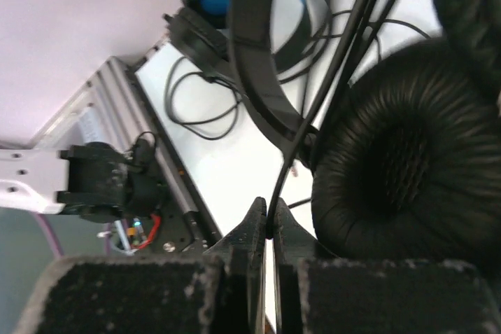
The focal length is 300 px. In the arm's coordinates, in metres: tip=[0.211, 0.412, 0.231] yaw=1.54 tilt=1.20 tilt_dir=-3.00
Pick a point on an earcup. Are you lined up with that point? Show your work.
Earcup: at (439, 180)
Where the gripper would land if it went straight down: (349, 232)
Offset right in the picture ≈ 0.071 m
Offset up in the picture ≈ -0.005 m, after correcting for the viewing angle (in raw pixels, the point is above the landing spot)
Picture right, in the arm's axes = (cos(yaw), sin(yaw)) = (cos(1.54), sin(1.54)) = (0.031, 1.000)
Picture up, in the arm's axes = (-sin(yaw), cos(yaw)) = (-1.000, 0.031)
Move = offset right · picture right + offset up · picture up = 0.071 · (0.031, 1.000) + (-0.005) · (-1.000, 0.031) = (0.007, 0.071) m
New position = tip + move = (0.211, 0.412) + (0.007, 0.071) = (0.218, 0.483) m
Distance to move = √(0.007² + 0.071²) = 0.071 m
Lined up (within 0.02 m)? 0.071 ≥ 0.02, so no
